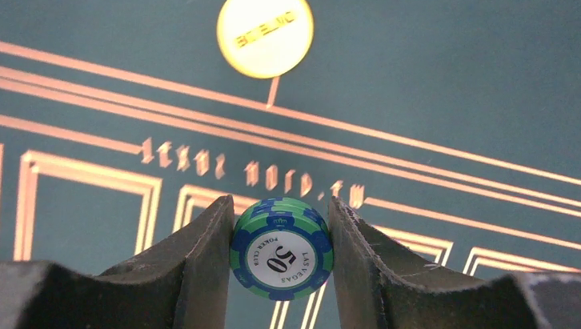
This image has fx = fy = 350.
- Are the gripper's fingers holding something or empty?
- They appear to be closed around a round object with a smiley face on it.
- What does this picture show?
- A dark gripper is at a round green-and-blue object with a smiley face, above a dark surface printed with copper-coloured lines and lettering, with a pale yellow disc near the top.
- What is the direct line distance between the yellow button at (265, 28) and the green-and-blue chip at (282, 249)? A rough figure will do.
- It's about 11 centimetres.
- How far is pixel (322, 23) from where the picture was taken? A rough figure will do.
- Its depth is about 18 centimetres.
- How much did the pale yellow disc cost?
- The photo can't tell us what the disc cost.
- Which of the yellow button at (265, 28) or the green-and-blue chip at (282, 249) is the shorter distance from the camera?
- The green-and-blue chip sits closer.
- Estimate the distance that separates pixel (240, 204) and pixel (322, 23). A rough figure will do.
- The distance is about 11 centimetres.
